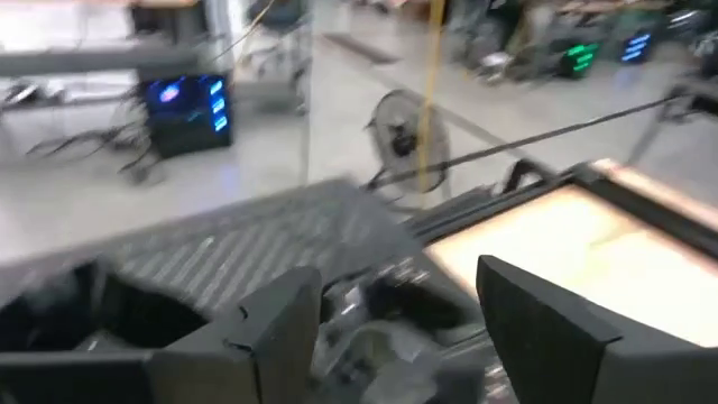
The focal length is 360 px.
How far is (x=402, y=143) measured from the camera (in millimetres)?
1829

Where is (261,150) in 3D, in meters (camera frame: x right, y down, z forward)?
(-0.642, -0.351, 2.332)

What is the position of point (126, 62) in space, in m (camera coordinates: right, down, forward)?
(-1.271, -0.773, 1.939)

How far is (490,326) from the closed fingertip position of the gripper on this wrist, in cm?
3.1

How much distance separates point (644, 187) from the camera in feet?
2.166

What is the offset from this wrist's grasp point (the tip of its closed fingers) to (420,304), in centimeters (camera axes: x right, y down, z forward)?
(2.5, 4.1, 10.9)

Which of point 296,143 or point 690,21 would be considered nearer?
point 296,143

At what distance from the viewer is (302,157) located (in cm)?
231.4

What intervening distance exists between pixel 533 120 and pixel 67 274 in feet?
11.654

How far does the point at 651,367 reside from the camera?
0.048m

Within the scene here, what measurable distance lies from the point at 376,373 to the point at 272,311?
131 millimetres

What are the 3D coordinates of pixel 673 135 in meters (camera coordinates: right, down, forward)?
(2.762, -0.623, 3.182)

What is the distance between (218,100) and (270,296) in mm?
2353

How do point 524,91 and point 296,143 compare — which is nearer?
point 296,143

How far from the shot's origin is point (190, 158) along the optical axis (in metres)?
2.182

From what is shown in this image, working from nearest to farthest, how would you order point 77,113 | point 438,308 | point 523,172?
1. point 438,308
2. point 523,172
3. point 77,113

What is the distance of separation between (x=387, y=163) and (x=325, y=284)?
1.817 meters

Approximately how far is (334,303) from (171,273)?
10.3 centimetres

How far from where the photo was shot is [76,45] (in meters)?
2.016

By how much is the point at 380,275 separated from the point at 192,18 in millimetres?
2369

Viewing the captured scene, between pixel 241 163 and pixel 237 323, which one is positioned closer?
pixel 237 323

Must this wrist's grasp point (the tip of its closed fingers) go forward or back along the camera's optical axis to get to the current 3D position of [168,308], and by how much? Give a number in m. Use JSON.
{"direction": "forward", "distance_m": 0.058}

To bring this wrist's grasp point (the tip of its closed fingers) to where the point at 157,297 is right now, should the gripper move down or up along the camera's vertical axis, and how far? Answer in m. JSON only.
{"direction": "down", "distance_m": 0.024}

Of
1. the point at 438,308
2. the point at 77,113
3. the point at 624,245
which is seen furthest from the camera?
the point at 77,113

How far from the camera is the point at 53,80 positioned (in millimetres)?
2117

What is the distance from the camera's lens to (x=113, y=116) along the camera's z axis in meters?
2.384

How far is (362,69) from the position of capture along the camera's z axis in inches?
154.97
